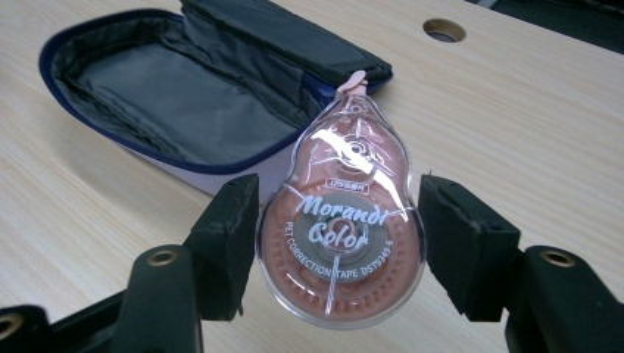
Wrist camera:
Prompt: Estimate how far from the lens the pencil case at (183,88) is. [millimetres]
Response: 278

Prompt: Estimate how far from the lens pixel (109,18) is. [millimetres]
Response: 273

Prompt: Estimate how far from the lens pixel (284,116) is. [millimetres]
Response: 264

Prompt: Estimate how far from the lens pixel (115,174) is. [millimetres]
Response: 233

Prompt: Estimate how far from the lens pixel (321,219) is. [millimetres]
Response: 78

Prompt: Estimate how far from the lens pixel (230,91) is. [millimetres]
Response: 280

